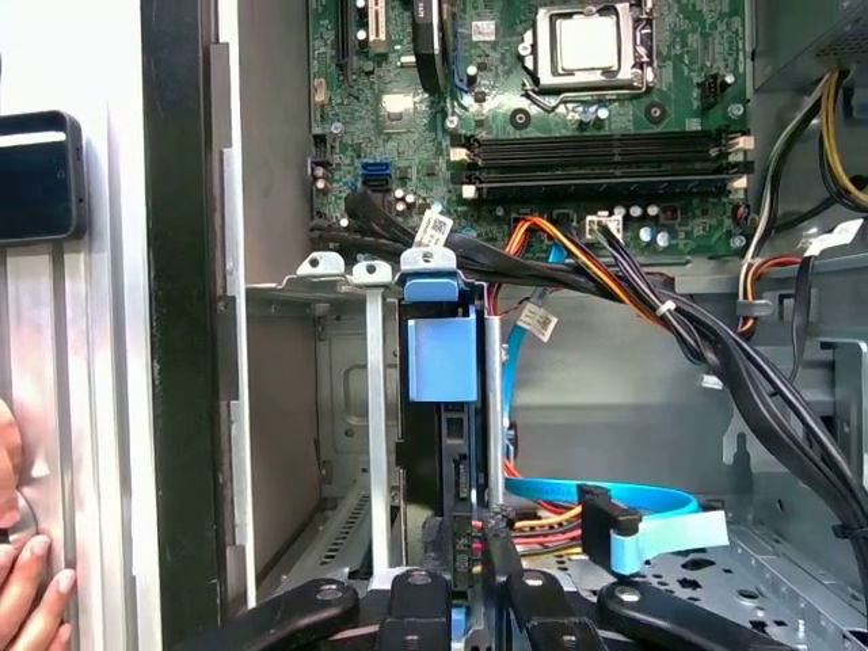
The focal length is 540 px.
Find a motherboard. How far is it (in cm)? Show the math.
Position in the image: (586, 114)
Edges: (312, 129), (747, 129)
Apparent size = 747 − 312 = 435 px
Actual size ≈ 24.3 cm
Depth = focal length × actual size / apparent size = 540 × 24.3 / 435 = 30.2 cm
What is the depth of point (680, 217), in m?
0.29
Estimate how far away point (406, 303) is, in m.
0.17
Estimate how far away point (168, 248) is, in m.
0.15
